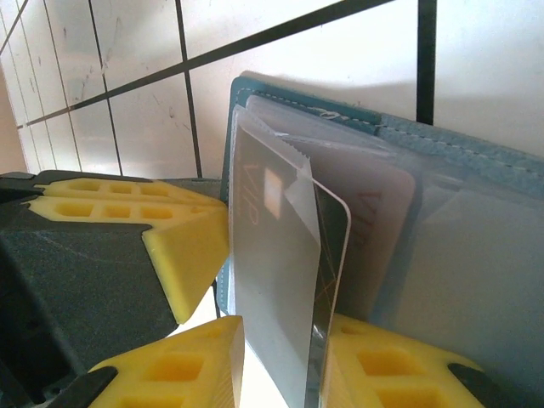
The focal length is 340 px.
1. In standard image coordinates, is the x value of the pale card at (378, 229) less than half the image width?
no
2. A vertical line starts at the photo's centre and slides sideways. To reach a side edge without ever crossing the pale card at (378, 229), which way should it slide, left or right?
left
